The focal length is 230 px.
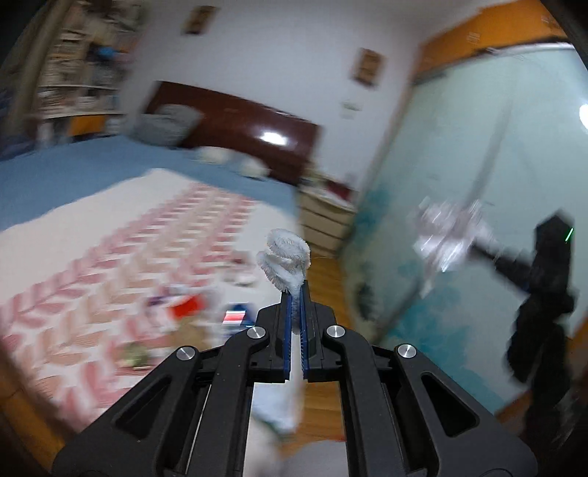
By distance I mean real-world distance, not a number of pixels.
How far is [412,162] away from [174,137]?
1.903m

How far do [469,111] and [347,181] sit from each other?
1.445 meters

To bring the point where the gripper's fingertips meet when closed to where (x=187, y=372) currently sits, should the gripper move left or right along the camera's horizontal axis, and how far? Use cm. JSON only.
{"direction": "left", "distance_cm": 3.4}

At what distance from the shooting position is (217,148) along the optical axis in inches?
69.29

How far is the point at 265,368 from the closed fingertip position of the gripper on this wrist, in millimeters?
65

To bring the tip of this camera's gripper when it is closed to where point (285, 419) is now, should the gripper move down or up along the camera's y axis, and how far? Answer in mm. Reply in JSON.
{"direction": "down", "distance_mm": 273}

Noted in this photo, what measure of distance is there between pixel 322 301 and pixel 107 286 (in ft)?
4.454

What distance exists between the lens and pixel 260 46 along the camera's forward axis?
1.669 metres

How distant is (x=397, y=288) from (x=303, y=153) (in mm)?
1435

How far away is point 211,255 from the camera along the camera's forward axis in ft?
2.109

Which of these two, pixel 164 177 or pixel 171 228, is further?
pixel 164 177

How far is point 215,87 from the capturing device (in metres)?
1.813

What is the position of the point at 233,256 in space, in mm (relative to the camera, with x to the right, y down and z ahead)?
(-183, 58, 676)

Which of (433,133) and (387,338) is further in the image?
(433,133)

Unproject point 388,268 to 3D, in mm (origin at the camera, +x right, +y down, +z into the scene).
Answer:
(571, 188, 1289)

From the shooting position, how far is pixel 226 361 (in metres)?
0.065

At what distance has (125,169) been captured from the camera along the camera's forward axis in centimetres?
94.2

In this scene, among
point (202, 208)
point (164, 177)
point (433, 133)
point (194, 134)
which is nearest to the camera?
point (202, 208)

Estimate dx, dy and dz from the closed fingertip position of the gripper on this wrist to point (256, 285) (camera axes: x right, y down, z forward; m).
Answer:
(-0.097, 0.091, 0.450)

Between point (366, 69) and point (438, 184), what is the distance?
1.577 meters

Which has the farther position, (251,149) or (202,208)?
(251,149)

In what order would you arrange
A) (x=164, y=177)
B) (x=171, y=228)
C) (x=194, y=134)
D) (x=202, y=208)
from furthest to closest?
1. (x=194, y=134)
2. (x=164, y=177)
3. (x=202, y=208)
4. (x=171, y=228)

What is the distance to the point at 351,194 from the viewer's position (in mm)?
2103

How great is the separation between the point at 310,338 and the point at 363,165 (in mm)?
2332

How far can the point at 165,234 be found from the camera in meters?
0.636

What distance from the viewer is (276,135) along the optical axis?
1.930 meters

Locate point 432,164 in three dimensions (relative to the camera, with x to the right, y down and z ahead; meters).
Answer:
(0.853, -0.446, 1.160)
